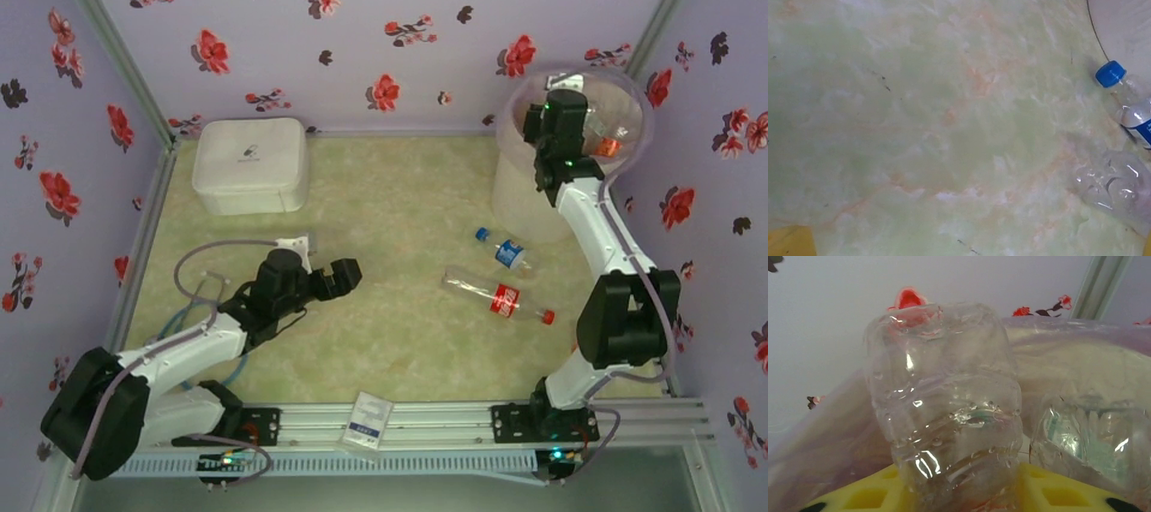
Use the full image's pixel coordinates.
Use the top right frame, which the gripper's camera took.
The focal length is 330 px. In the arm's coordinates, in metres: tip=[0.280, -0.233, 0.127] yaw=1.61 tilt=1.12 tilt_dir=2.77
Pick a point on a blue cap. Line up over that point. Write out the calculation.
Blue cap: pixel (1110, 74)
Going straight down, the gripper lands at: (842, 248)
Error right in the picture ≈ 0.260 m
Error up in the picture ≈ 0.203 m
Picture right, in the arm's axes = (cos(yaw), sin(yaw)) = (cos(1.61), sin(1.61)) = (-0.039, 0.999)
Picture up, in the arm's axes = (-sin(yaw), cos(yaw)) = (-0.999, -0.039)
Move = error right * picture right + error up * picture up = 0.260 * (-0.039, 0.999) + 0.203 * (-0.999, -0.039) = (-0.213, 0.252) m
New position = tip + move = (0.280, -0.233) + (-0.213, 0.252) = (0.067, 0.019) m
Distance to move = sqrt((-0.213)^2 + 0.252^2) = 0.330 m
Lined up to begin with (within 0.02 m)? 0.330 >= 0.02, so no
